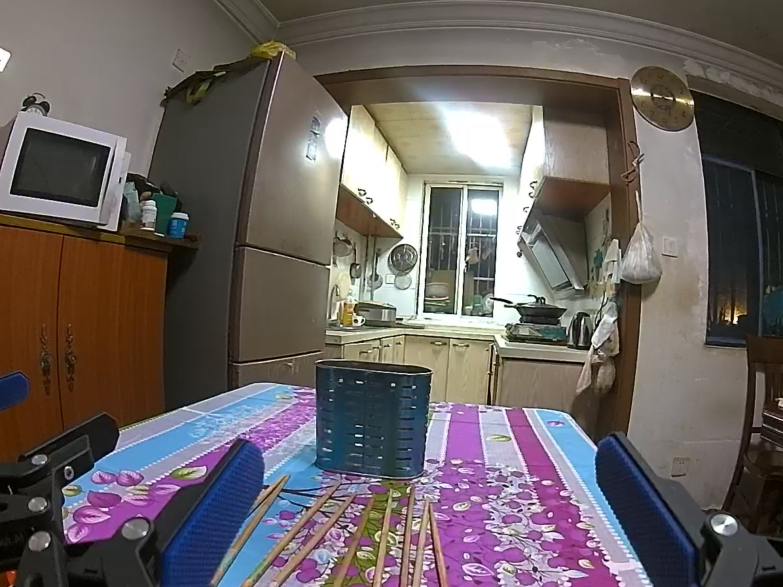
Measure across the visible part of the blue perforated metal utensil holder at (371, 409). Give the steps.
Actual size: about 14.2 cm
Edges: (316, 415), (426, 423)
Apparent size = sqrt((426 - 316)^2 + (423 - 415)^2) = 110 px
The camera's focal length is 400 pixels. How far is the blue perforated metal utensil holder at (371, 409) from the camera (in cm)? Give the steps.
Distance = focal length * actual size / apparent size = 400 * 14.2 / 110 = 51.6 cm
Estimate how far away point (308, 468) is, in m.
0.495
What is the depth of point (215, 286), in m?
1.105
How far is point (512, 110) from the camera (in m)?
2.381
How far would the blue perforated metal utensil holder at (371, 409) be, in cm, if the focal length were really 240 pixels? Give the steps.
Distance = focal length * actual size / apparent size = 240 * 14.2 / 110 = 31.0 cm
